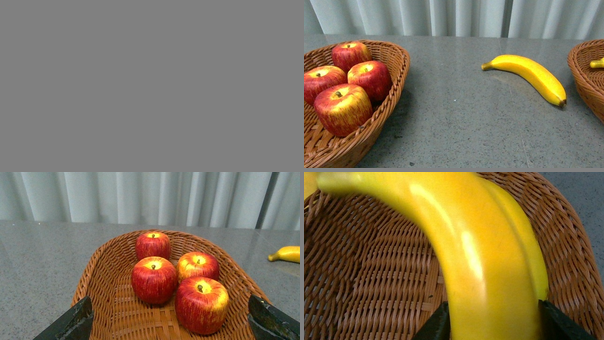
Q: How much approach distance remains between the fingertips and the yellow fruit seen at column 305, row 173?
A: 18.5 centimetres.
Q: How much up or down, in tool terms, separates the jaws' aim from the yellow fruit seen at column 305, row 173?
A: 3.3 centimetres up.
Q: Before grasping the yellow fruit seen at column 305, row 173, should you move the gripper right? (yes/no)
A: No.
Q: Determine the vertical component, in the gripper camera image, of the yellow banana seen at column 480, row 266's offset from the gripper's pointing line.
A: 2.5 centimetres up.
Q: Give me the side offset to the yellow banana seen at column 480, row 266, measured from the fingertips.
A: 0.4 centimetres to the left.
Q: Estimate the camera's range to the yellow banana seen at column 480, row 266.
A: 8.3 centimetres.
